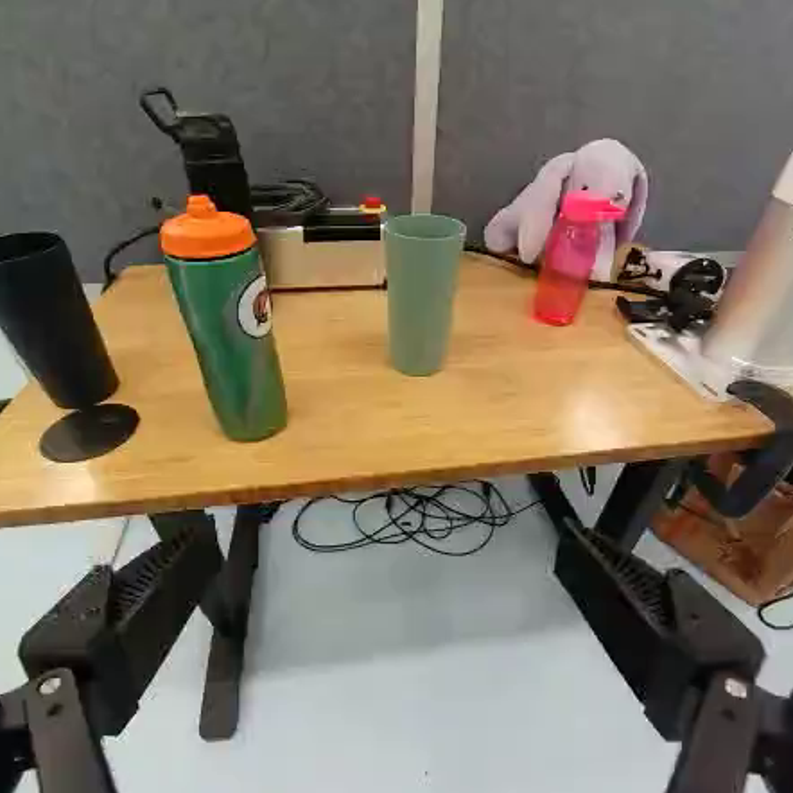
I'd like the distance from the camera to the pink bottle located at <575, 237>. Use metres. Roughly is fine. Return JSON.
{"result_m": 0.57}
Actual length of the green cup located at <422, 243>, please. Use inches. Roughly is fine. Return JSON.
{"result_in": 7}
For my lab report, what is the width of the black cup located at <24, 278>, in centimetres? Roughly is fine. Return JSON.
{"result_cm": 8}
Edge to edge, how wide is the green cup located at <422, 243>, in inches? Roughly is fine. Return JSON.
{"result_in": 3}
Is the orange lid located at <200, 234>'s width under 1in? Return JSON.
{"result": false}
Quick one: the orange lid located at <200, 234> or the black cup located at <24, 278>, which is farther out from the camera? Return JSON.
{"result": "black cup"}
